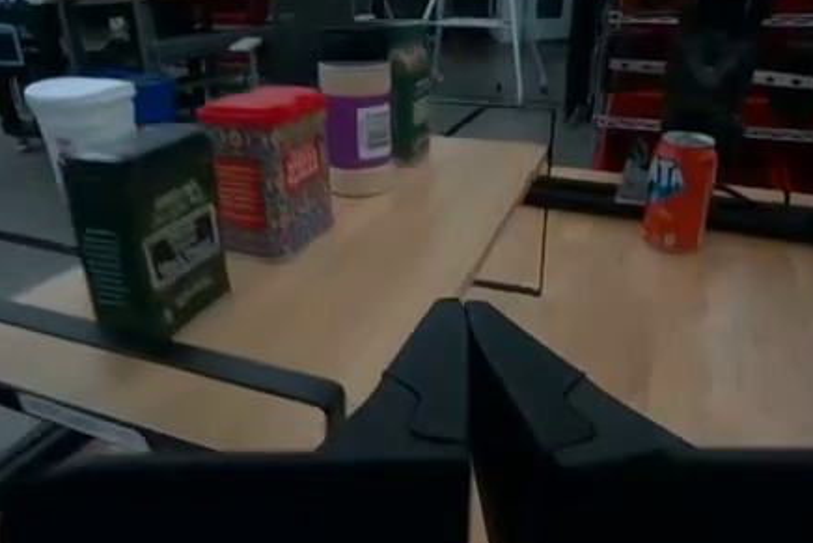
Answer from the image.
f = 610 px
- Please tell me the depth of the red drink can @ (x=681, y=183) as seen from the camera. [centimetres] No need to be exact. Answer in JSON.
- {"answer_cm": 64}
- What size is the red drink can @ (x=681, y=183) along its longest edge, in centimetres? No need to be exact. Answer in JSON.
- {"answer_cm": 13}
